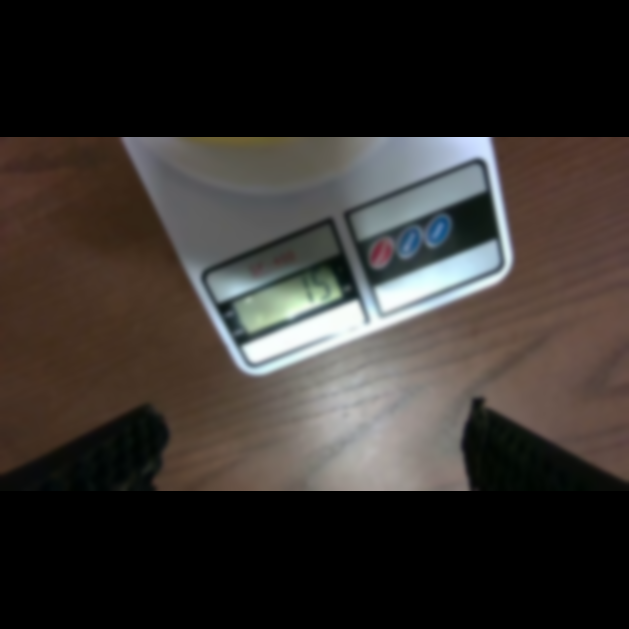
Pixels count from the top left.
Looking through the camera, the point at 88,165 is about 15.9 centimeters away.
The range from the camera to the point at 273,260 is 15.1 centimeters.
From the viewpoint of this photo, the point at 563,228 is 17.1 centimeters away.
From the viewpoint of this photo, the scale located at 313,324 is 16.2 centimeters away.
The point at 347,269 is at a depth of 15.5 centimeters.
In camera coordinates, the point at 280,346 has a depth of 16.5 centimeters.
